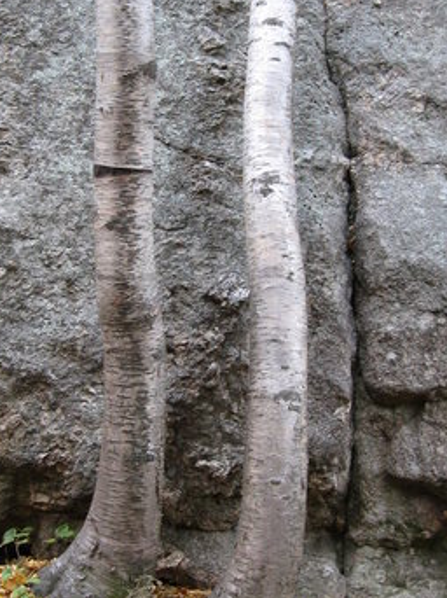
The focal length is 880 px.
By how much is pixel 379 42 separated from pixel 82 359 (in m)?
3.11

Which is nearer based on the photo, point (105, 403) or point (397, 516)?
point (105, 403)

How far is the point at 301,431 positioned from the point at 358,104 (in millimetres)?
2796

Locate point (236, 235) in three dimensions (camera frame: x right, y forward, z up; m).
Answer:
(0.08, 5.65, 0.41)

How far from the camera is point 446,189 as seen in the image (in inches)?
231

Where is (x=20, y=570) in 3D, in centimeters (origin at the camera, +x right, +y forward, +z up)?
(-116, 503, -155)

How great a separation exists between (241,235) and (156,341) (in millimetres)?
1398

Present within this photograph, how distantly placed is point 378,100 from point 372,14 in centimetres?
73

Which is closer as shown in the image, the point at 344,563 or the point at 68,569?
the point at 68,569

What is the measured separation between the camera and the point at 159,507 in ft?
15.0

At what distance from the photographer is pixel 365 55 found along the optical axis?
20.6 feet

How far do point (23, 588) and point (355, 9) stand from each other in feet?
14.8

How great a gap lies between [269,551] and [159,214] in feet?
7.70

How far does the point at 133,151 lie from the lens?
14.6 feet

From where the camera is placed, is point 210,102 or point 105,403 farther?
point 210,102

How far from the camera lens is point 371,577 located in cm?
537

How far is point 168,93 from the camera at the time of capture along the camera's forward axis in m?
5.98

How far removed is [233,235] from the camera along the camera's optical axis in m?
5.66

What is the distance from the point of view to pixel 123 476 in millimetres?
4434

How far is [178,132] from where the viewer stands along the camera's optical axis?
587 cm

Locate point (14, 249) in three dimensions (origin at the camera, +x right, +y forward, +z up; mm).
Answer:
(-1309, 5472, 312)
